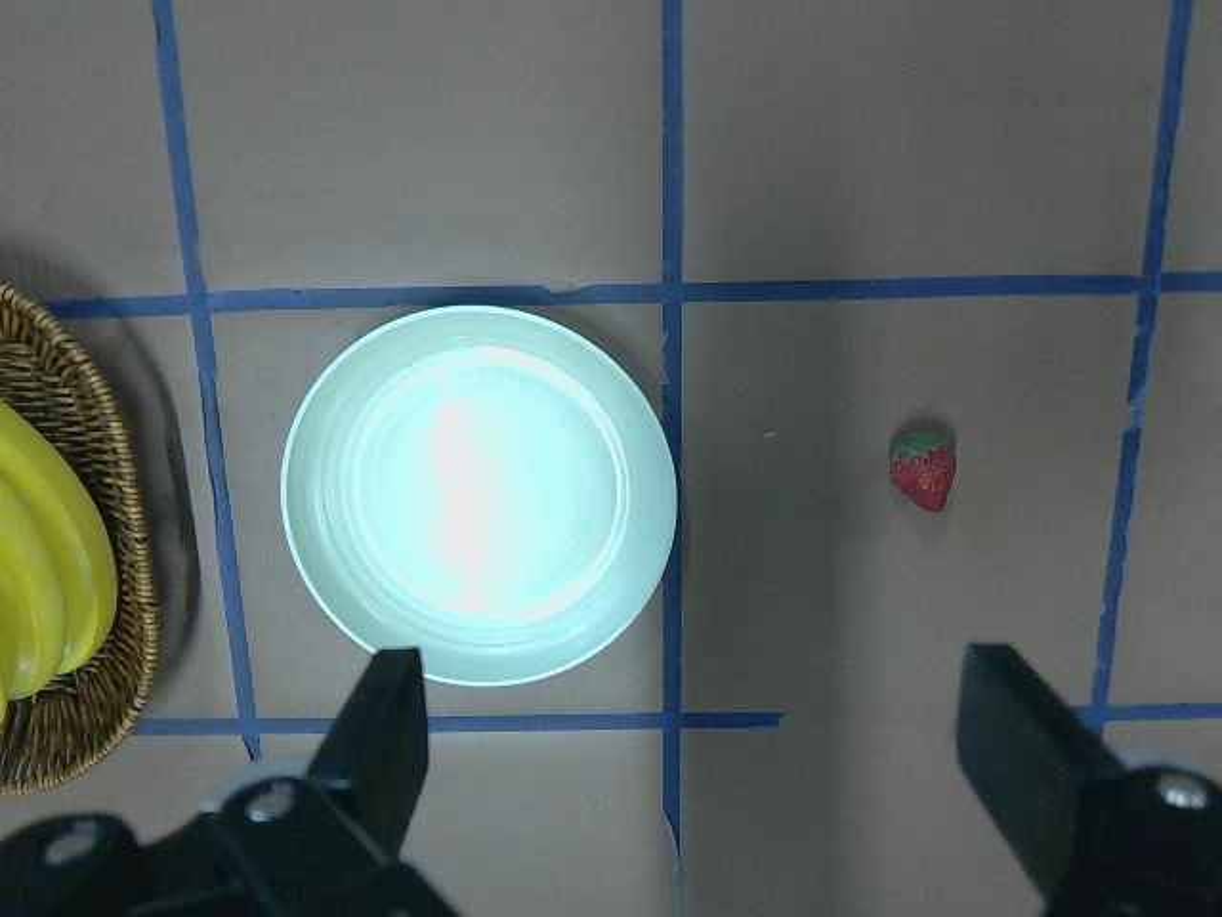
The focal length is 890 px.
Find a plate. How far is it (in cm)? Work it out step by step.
Location: (478, 472)
Endpoints: (298, 411), (659, 577)
Size in the image = sqrt((659 - 298)**2 + (577 - 411)**2) = 397 px
True size ~ 19.9 cm
Distance = focal length * true size / size in the image = 890 * 19.9 / 397 = 44.6 cm
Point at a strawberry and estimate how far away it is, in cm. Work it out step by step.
Location: (923, 457)
Endpoints: (923, 430), (923, 507)
Size in the image = 507 - 430 = 77 px
True size ~ 3.8 cm
Distance = focal length * true size / size in the image = 890 * 3.8 / 77 = 43.9 cm
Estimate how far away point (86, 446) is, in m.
0.45
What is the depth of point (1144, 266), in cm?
44.5
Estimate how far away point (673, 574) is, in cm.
48.3
